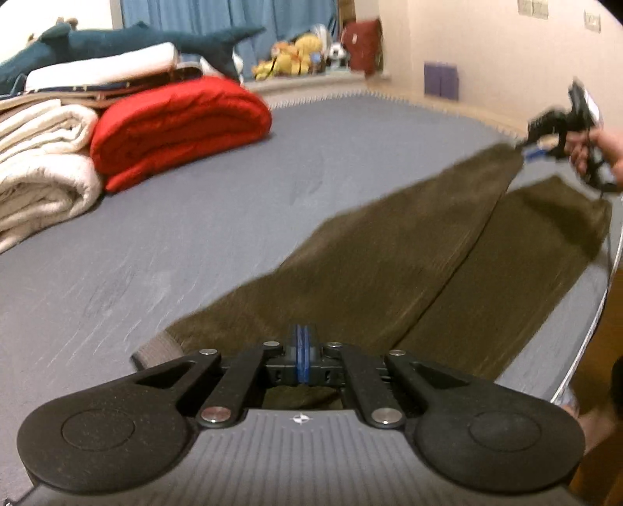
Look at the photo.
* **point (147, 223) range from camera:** 21.7 in
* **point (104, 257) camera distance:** 18.6 in
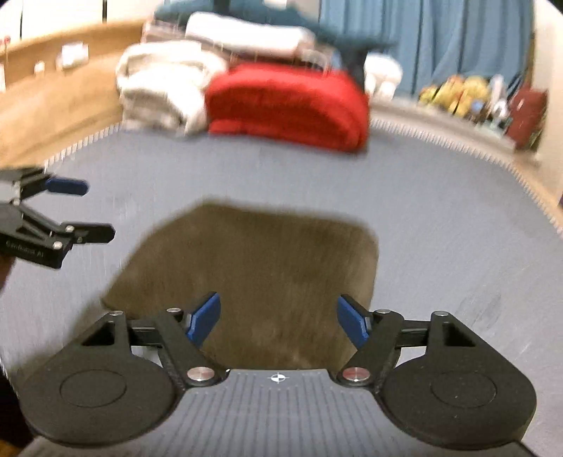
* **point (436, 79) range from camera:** 50.1 in
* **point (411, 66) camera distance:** 51.6 in
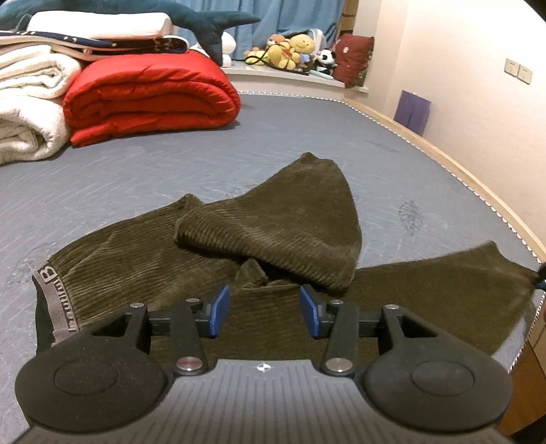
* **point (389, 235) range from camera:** 19.0 in
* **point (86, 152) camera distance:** 23.5 in
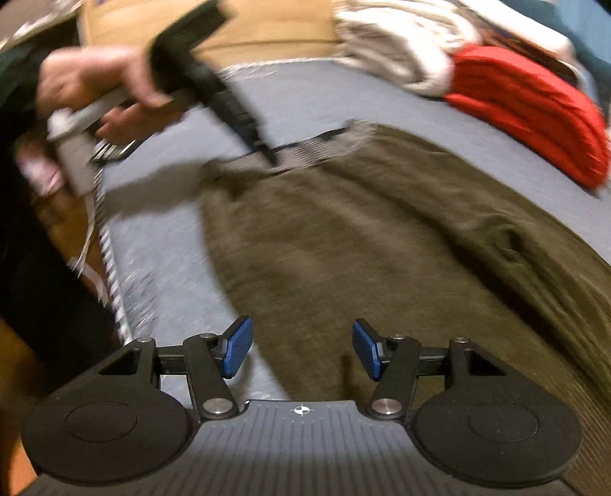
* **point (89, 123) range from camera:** 8.3 in
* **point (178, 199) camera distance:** 13.0 in
